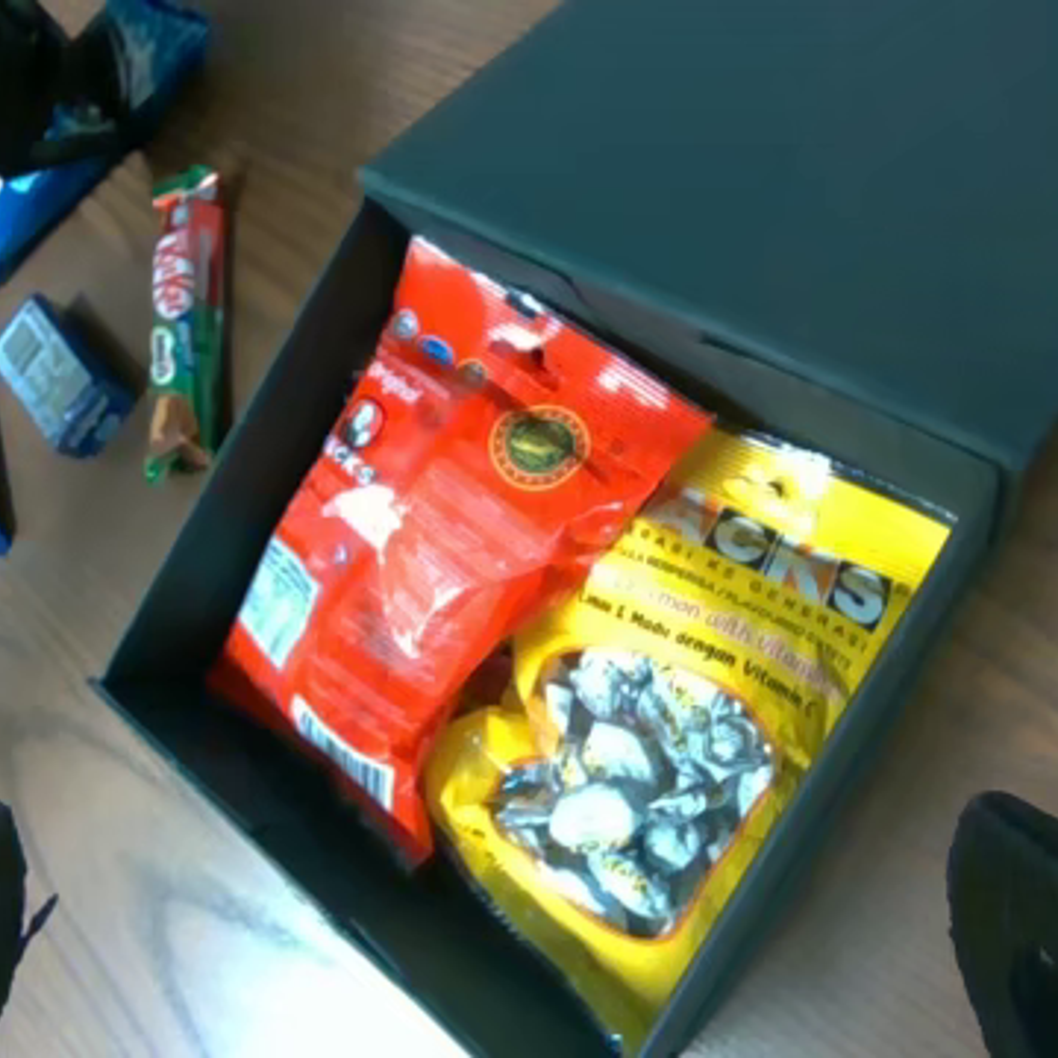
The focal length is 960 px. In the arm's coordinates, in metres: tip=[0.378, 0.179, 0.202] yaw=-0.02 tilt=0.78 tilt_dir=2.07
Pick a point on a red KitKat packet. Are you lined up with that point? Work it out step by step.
Red KitKat packet: pixel (504, 445)
Where the gripper would land, going straight down: (763, 800)
Offset right in the image ≈ -0.065 m
Offset up in the image ≈ 0.099 m
Image right, in the arm's axes = (cos(yaw), sin(yaw)) = (cos(-0.02), sin(-0.02)) = (1.000, -0.020)
Image up, in the arm's axes = (-sin(yaw), cos(yaw)) = (0.020, 1.000)
Move = offset right · image right + offset up · image up = -0.065 · (1.000, -0.020) + 0.099 · (0.020, 1.000) = (-0.063, 0.100) m
Goal = tip + move = (0.378, 0.179) + (-0.063, 0.100) = (0.315, 0.279) m
Distance to move = √((-0.063)² + 0.100²) = 0.118 m
Lined up (within 0.02 m)? 0.118 ≥ 0.02, so no
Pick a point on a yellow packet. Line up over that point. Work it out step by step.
Yellow packet: pixel (609, 794)
Where the gripper would land, going straight down: (763, 800)
Offset right in the image ≈ -0.040 m
Offset up in the image ≈ 0.000 m
Image right, in the arm's axes = (cos(yaw), sin(yaw)) = (cos(-0.02), sin(-0.02)) = (1.000, -0.020)
Image up, in the arm's axes = (-sin(yaw), cos(yaw)) = (0.020, 1.000)
Move = offset right · image right + offset up · image up = -0.040 · (1.000, -0.020) + 0.000 · (0.020, 1.000) = (-0.040, 0.001) m
Goal = tip + move = (0.378, 0.179) + (-0.040, 0.001) = (0.338, 0.180) m
Distance to move = √((-0.040)² + 0.001²) = 0.040 m
Lined up to begin with (within 0.02 m)? 0.040 ≥ 0.02, so no
